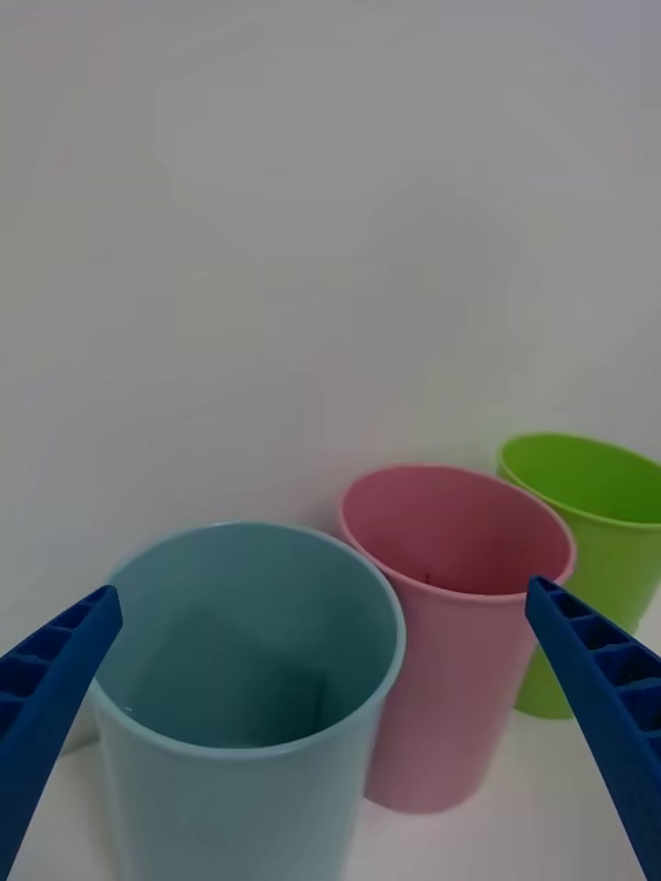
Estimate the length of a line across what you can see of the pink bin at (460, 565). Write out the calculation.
True span ≈ 24.9 cm
Edge pixels: (450, 467), (481, 783)
Apparent span = √((481 - 450)² + (783 - 467)²) = 318 px
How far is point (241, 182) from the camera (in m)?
0.344
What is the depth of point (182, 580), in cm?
34.9
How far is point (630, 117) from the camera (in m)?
0.495
